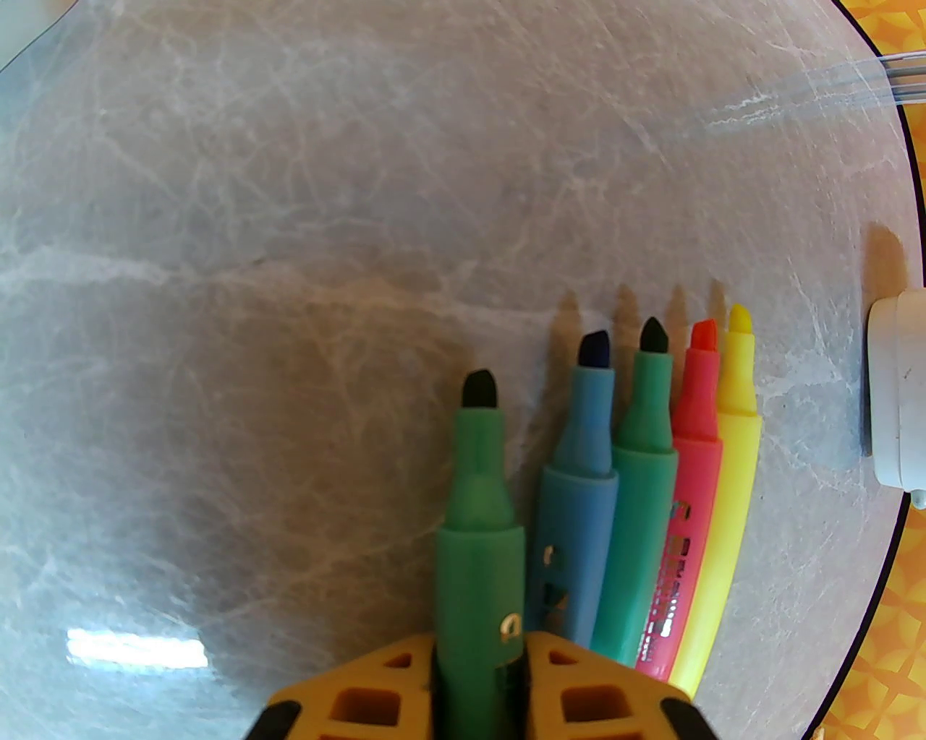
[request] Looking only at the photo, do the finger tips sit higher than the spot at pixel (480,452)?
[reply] No.
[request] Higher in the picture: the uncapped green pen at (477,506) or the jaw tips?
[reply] The uncapped green pen at (477,506).
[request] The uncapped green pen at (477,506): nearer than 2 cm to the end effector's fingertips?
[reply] No.
